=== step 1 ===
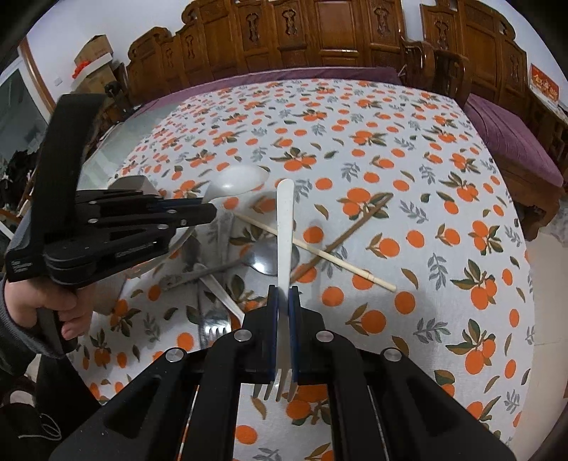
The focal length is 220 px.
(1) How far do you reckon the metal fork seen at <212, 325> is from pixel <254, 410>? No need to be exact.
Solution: 9 cm
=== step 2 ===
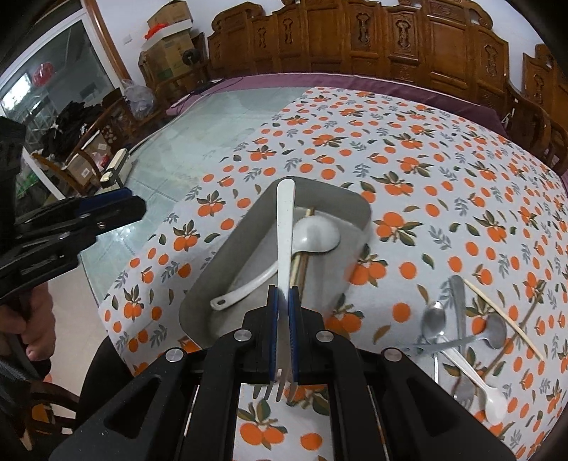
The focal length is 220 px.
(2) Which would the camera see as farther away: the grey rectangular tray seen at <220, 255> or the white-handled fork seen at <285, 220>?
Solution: The grey rectangular tray
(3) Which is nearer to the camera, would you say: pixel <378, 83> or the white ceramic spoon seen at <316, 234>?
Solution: The white ceramic spoon seen at <316, 234>
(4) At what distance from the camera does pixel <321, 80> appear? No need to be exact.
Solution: 89 cm
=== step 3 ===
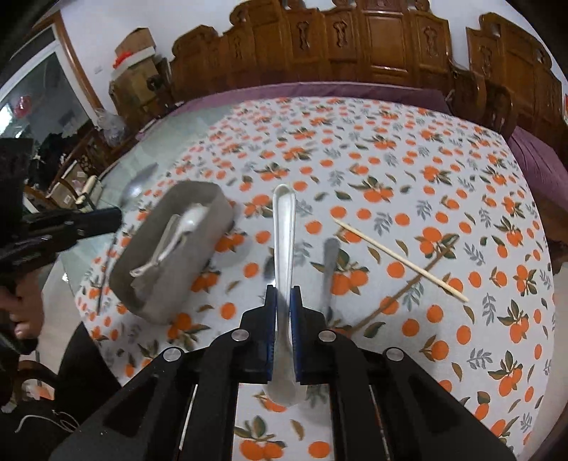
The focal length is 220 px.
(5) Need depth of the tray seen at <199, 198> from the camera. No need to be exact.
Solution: 35 cm
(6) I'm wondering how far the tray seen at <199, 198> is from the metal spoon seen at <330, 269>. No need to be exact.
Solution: 25 cm
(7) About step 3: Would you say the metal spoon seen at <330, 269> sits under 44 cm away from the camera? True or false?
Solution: True
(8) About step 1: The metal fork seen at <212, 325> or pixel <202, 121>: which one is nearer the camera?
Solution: The metal fork seen at <212, 325>
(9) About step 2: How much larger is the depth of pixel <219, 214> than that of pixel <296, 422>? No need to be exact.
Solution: 17 cm
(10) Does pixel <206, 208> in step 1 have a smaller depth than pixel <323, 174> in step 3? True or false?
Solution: True
